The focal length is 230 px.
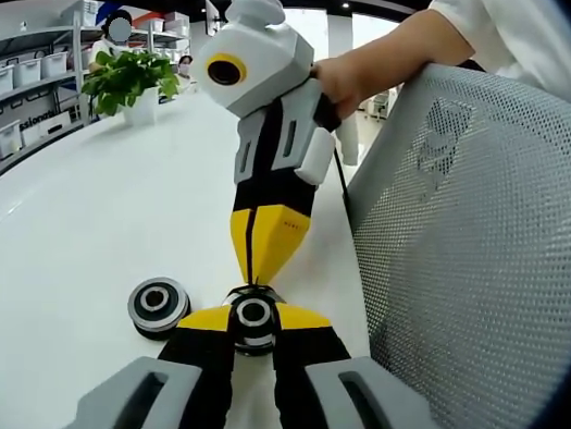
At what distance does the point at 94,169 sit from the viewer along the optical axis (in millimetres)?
334

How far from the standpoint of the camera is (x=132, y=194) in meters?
0.259

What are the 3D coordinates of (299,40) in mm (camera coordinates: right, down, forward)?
(13, -119, 126)

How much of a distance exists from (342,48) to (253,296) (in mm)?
5957

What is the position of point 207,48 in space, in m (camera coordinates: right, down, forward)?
(-0.048, -0.105, 0.113)

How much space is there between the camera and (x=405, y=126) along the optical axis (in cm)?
20.8

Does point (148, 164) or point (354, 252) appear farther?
point (148, 164)

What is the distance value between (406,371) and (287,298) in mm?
101

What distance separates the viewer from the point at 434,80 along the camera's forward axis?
16.9 centimetres

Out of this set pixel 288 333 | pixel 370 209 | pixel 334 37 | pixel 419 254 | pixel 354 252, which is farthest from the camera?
pixel 334 37

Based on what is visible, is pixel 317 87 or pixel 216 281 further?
pixel 216 281

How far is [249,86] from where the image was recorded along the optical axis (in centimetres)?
13.9

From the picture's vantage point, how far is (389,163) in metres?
0.222

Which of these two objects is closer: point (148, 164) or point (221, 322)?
point (221, 322)

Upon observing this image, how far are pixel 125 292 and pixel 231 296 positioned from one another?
3.59 inches

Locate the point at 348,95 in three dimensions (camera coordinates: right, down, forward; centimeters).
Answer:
(6.0, -10.7, 18.6)

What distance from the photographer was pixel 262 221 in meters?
0.129

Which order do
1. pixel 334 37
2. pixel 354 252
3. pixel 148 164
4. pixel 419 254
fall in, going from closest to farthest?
pixel 419 254 → pixel 354 252 → pixel 148 164 → pixel 334 37

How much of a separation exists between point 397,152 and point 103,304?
11.83 inches

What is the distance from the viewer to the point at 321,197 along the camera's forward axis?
26.9 centimetres

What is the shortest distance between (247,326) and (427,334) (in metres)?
0.118

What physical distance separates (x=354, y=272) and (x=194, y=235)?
0.145 meters

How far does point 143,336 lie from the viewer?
115 mm
